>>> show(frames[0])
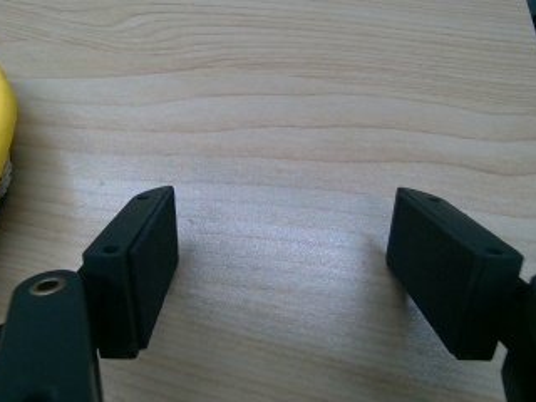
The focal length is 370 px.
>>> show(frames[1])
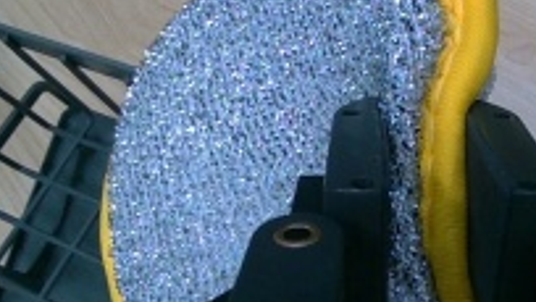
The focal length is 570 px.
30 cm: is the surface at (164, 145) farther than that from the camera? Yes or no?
no
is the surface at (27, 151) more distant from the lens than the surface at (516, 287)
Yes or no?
yes
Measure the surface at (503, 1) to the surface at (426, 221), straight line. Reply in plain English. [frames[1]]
Roughly 22.4 cm in a straight line.
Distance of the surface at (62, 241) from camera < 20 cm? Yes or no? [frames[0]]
yes
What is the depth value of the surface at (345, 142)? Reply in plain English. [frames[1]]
8.6 cm from the camera.
